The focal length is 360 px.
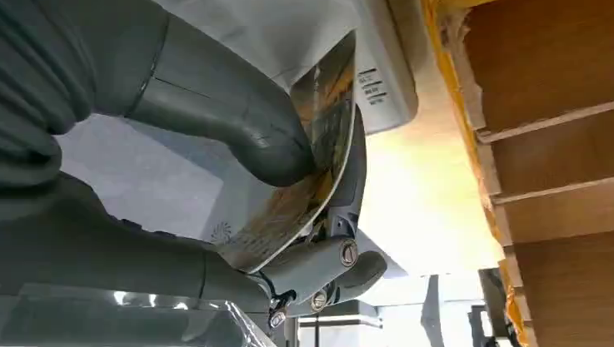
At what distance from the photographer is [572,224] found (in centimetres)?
17.8

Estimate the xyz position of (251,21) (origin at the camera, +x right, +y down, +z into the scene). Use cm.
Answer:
(-2.1, -5.7, 13.4)

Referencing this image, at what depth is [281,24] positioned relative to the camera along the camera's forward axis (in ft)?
0.44

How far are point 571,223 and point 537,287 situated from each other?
3.6cm

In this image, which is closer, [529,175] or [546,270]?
[529,175]

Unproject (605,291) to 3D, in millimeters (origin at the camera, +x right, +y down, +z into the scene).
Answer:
(142, 56, 167)

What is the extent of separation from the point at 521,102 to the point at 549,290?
128mm

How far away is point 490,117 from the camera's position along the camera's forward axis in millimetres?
101

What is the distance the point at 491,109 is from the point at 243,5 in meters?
0.09

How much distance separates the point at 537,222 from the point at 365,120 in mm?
102

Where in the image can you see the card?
(333, 126)

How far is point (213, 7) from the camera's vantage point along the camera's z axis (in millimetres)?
129

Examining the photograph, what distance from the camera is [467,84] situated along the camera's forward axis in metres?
0.10

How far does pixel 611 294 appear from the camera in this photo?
166 millimetres

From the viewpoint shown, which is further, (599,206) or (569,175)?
(599,206)

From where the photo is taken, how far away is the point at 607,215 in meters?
0.17

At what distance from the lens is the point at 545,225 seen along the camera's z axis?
18.1cm
